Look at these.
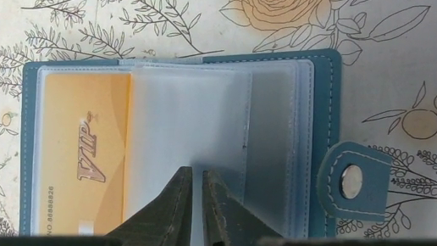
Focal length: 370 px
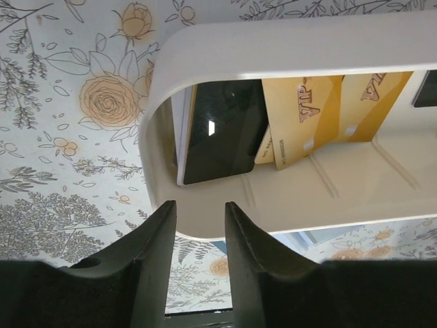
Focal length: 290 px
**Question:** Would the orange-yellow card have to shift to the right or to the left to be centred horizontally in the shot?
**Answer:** left

